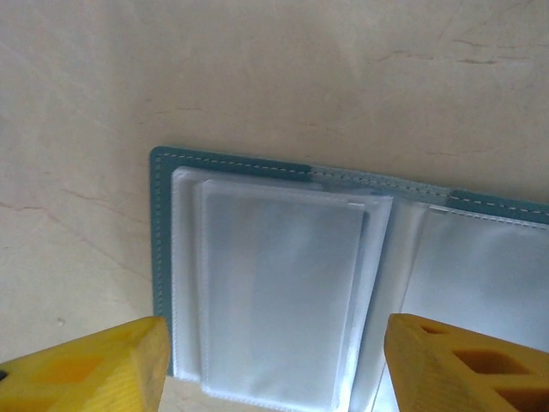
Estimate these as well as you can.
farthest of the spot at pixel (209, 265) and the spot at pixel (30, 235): the spot at pixel (30, 235)
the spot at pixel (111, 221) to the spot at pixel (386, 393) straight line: 5.1 inches
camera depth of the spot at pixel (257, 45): 4.2 inches
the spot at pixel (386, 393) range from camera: 5.1 inches
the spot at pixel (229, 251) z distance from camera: 4.9 inches
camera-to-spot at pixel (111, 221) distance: 5.6 inches
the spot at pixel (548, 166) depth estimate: 3.9 inches
